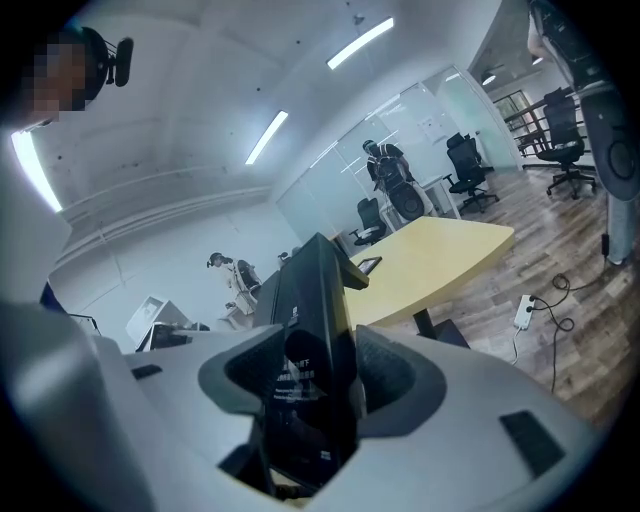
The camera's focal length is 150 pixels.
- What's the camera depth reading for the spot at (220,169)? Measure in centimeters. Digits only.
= 220
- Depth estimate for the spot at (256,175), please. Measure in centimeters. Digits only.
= 339
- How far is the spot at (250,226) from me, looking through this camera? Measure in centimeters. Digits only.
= 336
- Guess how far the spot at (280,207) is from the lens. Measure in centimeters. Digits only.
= 398
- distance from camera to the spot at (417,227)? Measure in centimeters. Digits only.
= 68
